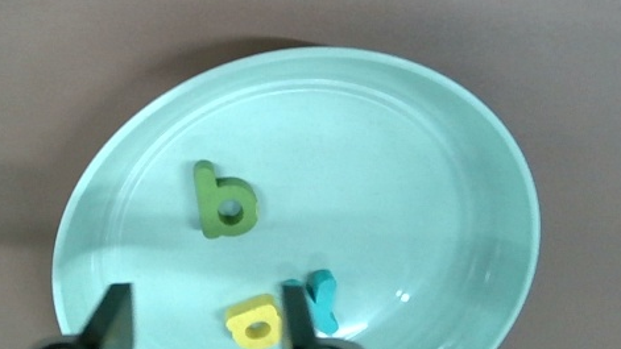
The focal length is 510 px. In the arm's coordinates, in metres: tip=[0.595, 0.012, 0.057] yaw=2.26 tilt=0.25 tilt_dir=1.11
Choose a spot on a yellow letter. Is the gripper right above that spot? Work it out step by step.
Yellow letter: pixel (253, 322)
Spot straight below the gripper: (203, 233)
Gap right in the image: about 0.021 m
Gap up in the image: about -0.050 m
Image right, in the arm's axes = (cos(yaw), sin(yaw)) = (cos(2.26), sin(2.26)) = (-0.636, 0.772)
Image up, in the arm's axes = (-sin(yaw), cos(yaw)) = (-0.772, -0.636)
Move = gap right * image right + gap up * image up = 0.021 * (-0.636, 0.772) + (-0.050) * (-0.772, -0.636) = (0.025, 0.048) m
New position = tip + move = (0.595, 0.012) + (0.025, 0.048) = (0.620, 0.060) m
Distance to move = sqrt(0.025^2 + 0.048^2) = 0.054 m
Lined up (within 0.02 m)? 0.054 >= 0.02, so no
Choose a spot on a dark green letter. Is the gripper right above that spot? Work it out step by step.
Dark green letter: pixel (223, 200)
Spot straight below the gripper: (203, 233)
Gap right in the image: about 0.009 m
Gap up in the image: about 0.012 m
Image right, in the arm's axes = (cos(yaw), sin(yaw)) = (cos(2.26), sin(2.26)) = (-0.636, 0.772)
Image up, in the arm's axes = (-sin(yaw), cos(yaw)) = (-0.772, -0.636)
Move = gap right * image right + gap up * image up = 0.009 * (-0.636, 0.772) + 0.012 * (-0.772, -0.636) = (-0.015, -0.001) m
New position = tip + move = (0.595, 0.012) + (-0.015, -0.001) = (0.580, 0.011) m
Distance to move = sqrt((-0.015)^2 + (-0.001)^2) = 0.015 m
Lined up (within 0.02 m)? 0.015 < 0.02, so yes
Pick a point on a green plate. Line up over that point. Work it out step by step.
Green plate: pixel (439, 167)
Spot straight below the gripper: (203, 233)
Gap right in the image: about 0.099 m
Gap up in the image: about 0.023 m
Image right, in the arm's axes = (cos(yaw), sin(yaw)) = (cos(2.26), sin(2.26)) = (-0.636, 0.772)
Image up, in the arm's axes = (-sin(yaw), cos(yaw)) = (-0.772, -0.636)
Move = gap right * image right + gap up * image up = 0.099 * (-0.636, 0.772) + 0.023 * (-0.772, -0.636) = (-0.081, 0.062) m
New position = tip + move = (0.595, 0.012) + (-0.081, 0.062) = (0.514, 0.074) m
Distance to move = sqrt((-0.081)^2 + 0.062^2) = 0.102 m
Lined up before moving (within 0.02 m)? 0.102 >= 0.02, so no
